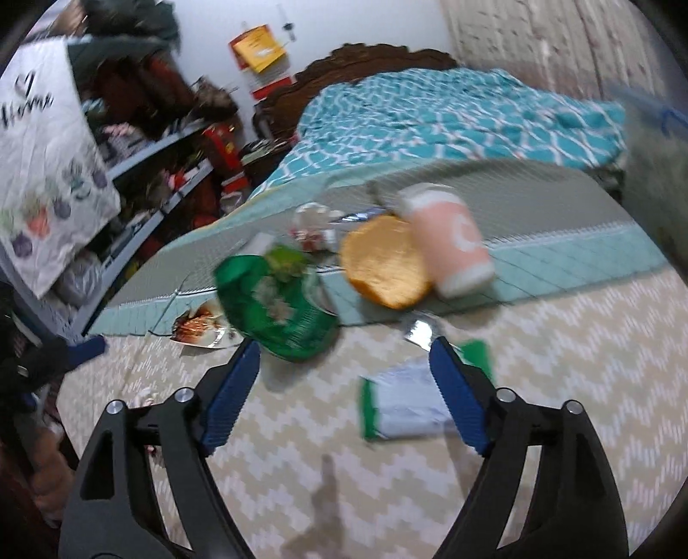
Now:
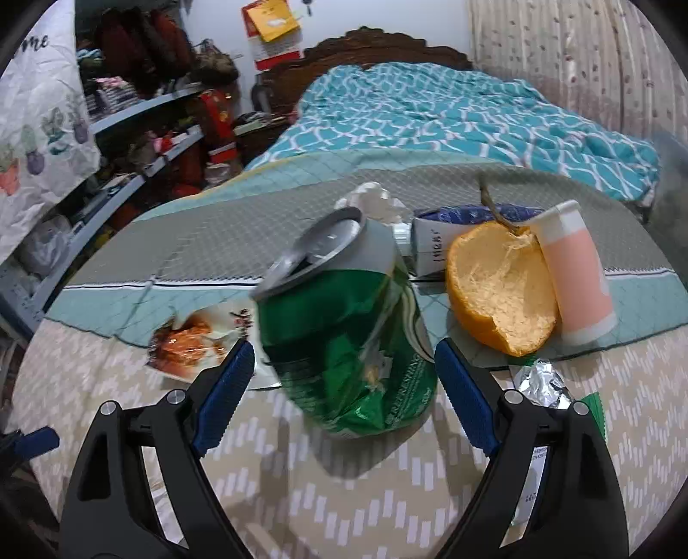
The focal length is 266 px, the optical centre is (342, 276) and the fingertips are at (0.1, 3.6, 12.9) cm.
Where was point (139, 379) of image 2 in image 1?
[166, 354]
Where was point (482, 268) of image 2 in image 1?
[382, 250]
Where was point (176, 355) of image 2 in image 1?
[189, 330]
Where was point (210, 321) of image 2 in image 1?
[211, 309]
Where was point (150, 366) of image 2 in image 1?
[173, 340]
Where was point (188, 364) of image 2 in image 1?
[197, 335]
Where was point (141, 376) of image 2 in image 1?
[167, 352]
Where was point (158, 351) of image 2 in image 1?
[178, 329]
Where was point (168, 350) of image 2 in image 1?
[185, 328]
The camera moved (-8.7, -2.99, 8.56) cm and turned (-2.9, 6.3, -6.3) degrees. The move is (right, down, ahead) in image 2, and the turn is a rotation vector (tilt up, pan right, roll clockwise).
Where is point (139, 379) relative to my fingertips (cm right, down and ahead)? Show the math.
Match in image 1: (166, 354)
Lens distortion: too large to triangulate
Estimated depth: about 17.1 cm
Right of the camera: about -18.0 cm
Down from the camera: about 9.1 cm
Offset = (right, down, depth) - fingertips = (-18.0, 9.1, 17.1) - (0.1, 3.6, 12.9) = (-18.1, 5.5, 4.2) cm
Between the fingers? no
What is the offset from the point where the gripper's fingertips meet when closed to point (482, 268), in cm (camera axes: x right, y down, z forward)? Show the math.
Match in image 1: (382, 250)
Lens distortion: too large to triangulate
Estimated depth: about 15.1 cm
Right of the camera: about 8.8 cm
Down from the camera: about -0.5 cm
Offset = (right, down, depth) - fingertips = (8.8, -0.5, 15.1) - (0.1, 3.6, 12.9) = (8.7, -4.1, 2.2) cm
Between the fingers? no
